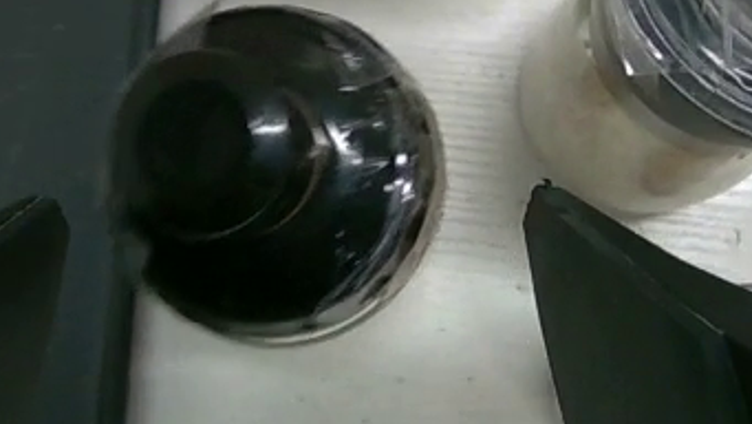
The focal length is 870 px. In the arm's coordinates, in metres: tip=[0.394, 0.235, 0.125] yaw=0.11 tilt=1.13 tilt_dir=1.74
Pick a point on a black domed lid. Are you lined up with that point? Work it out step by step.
Black domed lid: at (276, 149)
Going straight down, the gripper lands at: (292, 213)
Error right in the picture ≈ 0.004 m
Error up in the picture ≈ 0.004 m
Picture right, in the arm's axes = (cos(yaw), sin(yaw)) = (cos(0.11), sin(0.11)) = (0.994, 0.110)
Picture up, in the arm's axes = (-sin(yaw), cos(yaw)) = (-0.110, 0.994)
Move = error right * picture right + error up * picture up = 0.004 * (0.994, 0.110) + 0.004 * (-0.110, 0.994) = (0.004, 0.004) m
Target = tip + move = (0.394, 0.235) + (0.004, 0.004) = (0.398, 0.239) m
Distance to move = sqrt(0.004^2 + 0.004^2) = 0.006 m
Lined up (within 0.02 m)? 0.006 < 0.02, so yes
